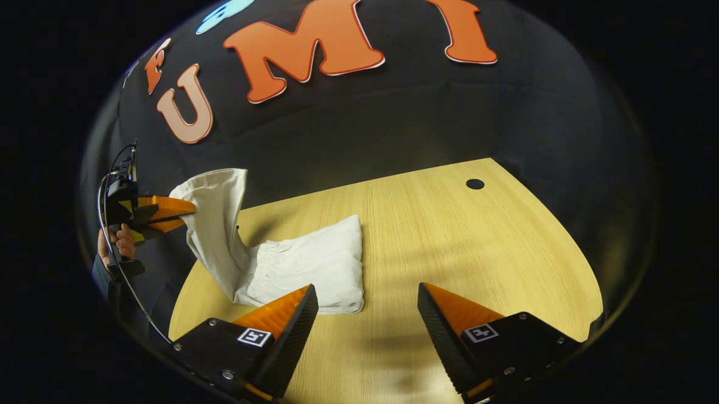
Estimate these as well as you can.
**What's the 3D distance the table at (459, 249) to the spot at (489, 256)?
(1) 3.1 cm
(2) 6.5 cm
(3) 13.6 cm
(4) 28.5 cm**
2

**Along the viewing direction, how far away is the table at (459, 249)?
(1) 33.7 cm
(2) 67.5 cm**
1

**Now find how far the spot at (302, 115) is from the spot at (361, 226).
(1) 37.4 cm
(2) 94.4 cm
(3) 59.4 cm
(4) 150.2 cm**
1

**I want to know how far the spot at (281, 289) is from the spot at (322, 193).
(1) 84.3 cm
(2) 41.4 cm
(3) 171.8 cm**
2

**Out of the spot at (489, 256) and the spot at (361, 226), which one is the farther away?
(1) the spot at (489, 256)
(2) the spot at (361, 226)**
2

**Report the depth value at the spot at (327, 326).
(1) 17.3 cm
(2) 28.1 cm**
2

